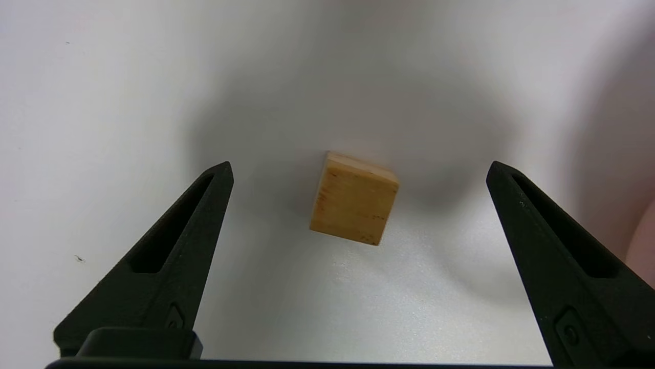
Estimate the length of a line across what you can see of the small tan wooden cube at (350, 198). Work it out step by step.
Physical span ≈ 2.6 cm
Edge pixels: (318, 190), (391, 208)
Span in pixels = √((391 − 318)² + (208 − 190)²) = 75 px
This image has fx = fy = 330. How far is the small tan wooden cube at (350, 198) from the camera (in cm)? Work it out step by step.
Distance from the camera = focal length × physical span ÷ span in pixels = 330 × 2.6 ÷ 75 = 11.4 cm
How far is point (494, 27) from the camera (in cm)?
12.3
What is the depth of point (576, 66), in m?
0.128
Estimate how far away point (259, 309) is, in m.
0.150
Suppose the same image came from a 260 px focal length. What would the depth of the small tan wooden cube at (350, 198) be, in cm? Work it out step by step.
Distance from the camera = focal length × physical span ÷ span in pixels = 260 × 2.6 ÷ 75 = 9.0 cm
